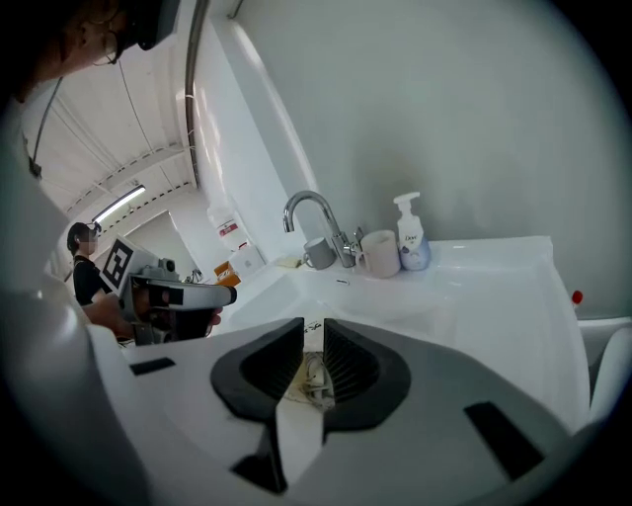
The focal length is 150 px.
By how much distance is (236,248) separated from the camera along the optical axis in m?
1.457

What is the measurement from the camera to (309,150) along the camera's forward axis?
0.589 m

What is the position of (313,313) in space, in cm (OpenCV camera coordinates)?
(-0.6, 23.6, 51.9)

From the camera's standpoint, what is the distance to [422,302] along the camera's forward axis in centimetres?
26.4

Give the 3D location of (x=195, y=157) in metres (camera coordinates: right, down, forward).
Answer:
(-2.226, -1.694, 2.056)

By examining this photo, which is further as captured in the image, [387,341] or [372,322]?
[372,322]

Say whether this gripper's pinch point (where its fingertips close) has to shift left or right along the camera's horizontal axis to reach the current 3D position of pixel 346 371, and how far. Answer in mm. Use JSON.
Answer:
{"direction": "right", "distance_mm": 26}

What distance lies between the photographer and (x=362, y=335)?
77mm

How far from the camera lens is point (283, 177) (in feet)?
1.992

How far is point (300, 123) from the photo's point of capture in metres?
0.539

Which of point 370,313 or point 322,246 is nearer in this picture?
point 370,313

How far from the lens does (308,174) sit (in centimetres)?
66.2

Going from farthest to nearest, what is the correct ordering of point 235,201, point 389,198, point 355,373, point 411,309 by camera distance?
1. point 235,201
2. point 389,198
3. point 411,309
4. point 355,373

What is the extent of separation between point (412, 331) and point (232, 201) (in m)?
1.614

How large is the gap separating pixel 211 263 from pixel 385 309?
414.4 centimetres

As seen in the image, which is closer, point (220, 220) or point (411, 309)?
point (411, 309)

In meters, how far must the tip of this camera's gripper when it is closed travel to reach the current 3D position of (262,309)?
0.536

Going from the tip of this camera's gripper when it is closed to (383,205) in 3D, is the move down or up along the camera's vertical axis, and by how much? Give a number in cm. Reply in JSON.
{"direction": "up", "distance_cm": 20.3}

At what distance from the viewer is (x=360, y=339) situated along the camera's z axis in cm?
7.3

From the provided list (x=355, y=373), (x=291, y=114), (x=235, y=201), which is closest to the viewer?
(x=355, y=373)

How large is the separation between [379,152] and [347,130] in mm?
145

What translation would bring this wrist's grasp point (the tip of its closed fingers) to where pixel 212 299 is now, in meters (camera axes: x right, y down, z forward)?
(-0.110, 0.005, 0.039)

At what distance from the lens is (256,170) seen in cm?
69.5

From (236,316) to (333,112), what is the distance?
33.02 inches

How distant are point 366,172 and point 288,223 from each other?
0.337 m

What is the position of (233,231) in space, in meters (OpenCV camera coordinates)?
(-0.826, -0.175, 1.395)

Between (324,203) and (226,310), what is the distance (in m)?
0.553
